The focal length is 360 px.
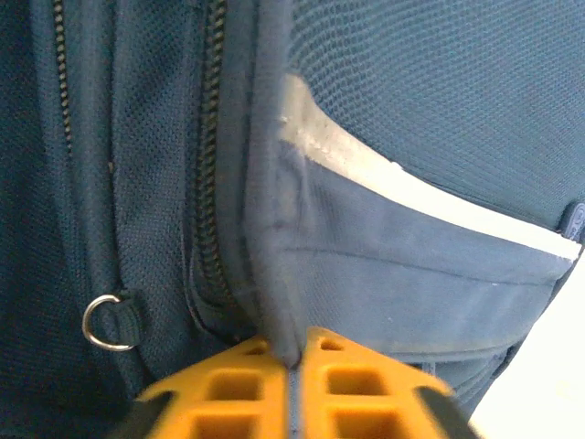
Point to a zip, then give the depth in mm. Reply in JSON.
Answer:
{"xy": [209, 165], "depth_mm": 76}

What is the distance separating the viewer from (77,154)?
7.4 cm

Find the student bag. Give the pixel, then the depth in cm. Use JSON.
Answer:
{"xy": [420, 101], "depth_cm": 11.6}

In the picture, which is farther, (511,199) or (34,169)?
(511,199)

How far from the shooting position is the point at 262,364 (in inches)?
2.85

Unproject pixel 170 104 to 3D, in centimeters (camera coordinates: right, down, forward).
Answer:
(-2.5, -2.4, 7.5)

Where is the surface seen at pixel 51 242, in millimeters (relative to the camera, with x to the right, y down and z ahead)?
(-54, 6, 81)

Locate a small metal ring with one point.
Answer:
[103, 320]

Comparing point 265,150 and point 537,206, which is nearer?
point 265,150

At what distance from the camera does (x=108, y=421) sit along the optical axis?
9.7cm

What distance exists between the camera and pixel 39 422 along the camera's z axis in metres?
0.091

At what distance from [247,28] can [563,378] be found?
0.750 metres

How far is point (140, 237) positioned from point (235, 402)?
1.65 inches

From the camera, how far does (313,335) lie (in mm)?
85

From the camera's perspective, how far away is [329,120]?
9.8 centimetres

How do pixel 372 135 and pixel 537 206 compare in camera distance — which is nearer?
pixel 372 135

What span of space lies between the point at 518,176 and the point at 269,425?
0.158 m

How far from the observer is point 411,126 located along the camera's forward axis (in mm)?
118

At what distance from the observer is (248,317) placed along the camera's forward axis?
0.087 metres

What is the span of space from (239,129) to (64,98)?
0.121 ft
